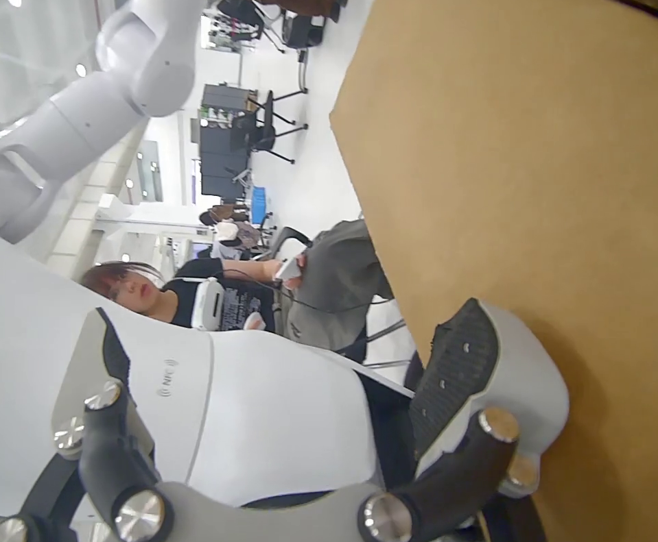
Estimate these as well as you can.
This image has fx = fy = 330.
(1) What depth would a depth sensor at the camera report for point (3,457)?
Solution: 18.7 centimetres
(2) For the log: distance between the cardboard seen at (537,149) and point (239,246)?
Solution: 423.7 centimetres
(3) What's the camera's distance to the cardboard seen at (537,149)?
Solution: 10.9 centimetres
